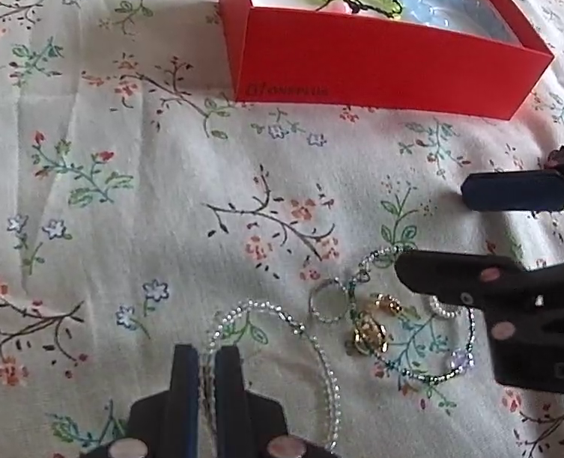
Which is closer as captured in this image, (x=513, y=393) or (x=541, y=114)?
(x=513, y=393)

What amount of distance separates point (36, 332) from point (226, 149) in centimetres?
11.1

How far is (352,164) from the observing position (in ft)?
0.686

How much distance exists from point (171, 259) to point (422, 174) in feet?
0.408

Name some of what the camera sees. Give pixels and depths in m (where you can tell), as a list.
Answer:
- red box (381, 63): 0.211 m
- clear bead bracelet (316, 365)
- gold ring (368, 333)

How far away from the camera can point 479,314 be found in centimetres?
19.0

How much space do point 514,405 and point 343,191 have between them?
12.1 centimetres

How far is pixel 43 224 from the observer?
0.163 meters

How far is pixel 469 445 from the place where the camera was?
156mm

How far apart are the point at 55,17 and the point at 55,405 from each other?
212 mm

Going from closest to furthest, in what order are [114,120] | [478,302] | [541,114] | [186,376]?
[186,376] < [478,302] < [114,120] < [541,114]

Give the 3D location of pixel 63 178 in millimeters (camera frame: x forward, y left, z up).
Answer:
(176, 90, 22)

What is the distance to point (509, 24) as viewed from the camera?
0.246 meters

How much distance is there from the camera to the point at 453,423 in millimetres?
160

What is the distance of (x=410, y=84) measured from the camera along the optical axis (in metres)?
0.226

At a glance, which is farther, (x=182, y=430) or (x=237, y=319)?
(x=237, y=319)

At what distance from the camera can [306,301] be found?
0.579 feet

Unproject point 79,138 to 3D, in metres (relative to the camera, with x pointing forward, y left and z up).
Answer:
(0.188, 0.089, 0.041)
